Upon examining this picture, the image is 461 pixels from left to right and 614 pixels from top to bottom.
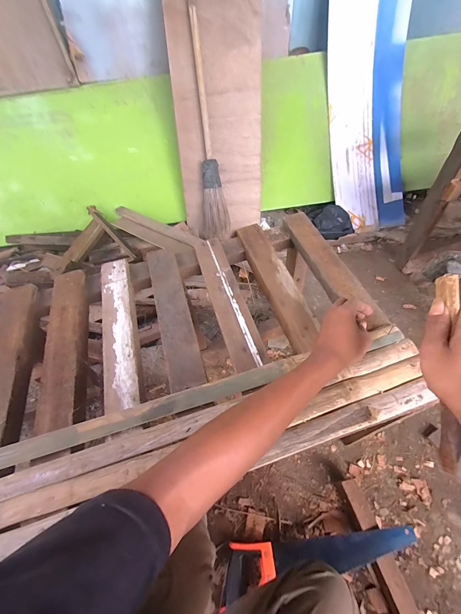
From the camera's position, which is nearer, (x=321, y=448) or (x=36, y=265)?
(x=321, y=448)

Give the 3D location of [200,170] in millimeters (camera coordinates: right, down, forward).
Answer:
(-120, -552, 1101)

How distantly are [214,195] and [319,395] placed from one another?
92.1 cm

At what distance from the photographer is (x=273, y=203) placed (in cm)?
127.5

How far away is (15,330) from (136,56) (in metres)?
1.145

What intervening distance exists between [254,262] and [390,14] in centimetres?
121.5

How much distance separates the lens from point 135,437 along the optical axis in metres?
0.384

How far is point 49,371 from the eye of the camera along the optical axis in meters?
0.459

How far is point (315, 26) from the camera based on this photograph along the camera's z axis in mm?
1089

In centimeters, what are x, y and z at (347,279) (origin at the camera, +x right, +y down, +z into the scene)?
(22.4, -5.2, 52.0)

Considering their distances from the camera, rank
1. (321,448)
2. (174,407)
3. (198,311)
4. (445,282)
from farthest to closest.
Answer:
(198,311) → (321,448) → (174,407) → (445,282)

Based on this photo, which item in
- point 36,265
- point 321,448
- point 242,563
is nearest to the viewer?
point 242,563

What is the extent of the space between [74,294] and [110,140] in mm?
924

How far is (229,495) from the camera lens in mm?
710

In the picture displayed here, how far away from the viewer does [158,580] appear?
0.244 meters

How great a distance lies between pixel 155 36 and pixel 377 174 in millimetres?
1047

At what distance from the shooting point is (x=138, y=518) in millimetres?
214

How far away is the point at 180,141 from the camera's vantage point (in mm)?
1051

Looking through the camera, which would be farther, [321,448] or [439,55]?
[439,55]

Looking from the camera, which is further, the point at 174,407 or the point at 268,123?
the point at 268,123

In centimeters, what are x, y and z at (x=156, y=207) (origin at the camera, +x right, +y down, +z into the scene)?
(-35.0, -46.6, 127.8)

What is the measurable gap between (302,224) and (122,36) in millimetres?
1041

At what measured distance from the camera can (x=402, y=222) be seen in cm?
122.8
